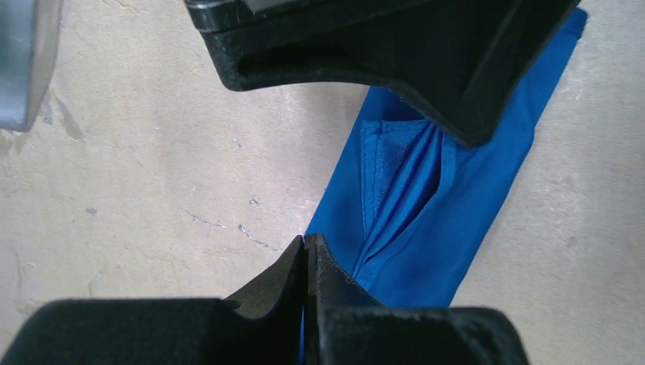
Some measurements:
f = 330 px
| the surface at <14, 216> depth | 26.5 centimetres |
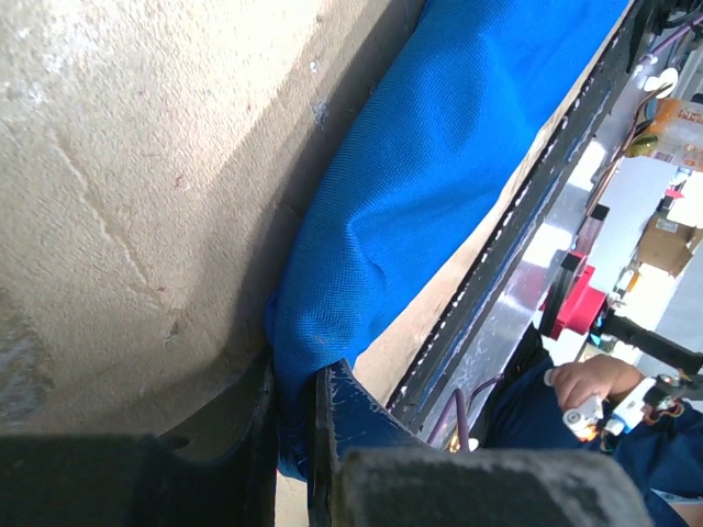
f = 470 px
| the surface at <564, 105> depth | 35.3 centimetres |
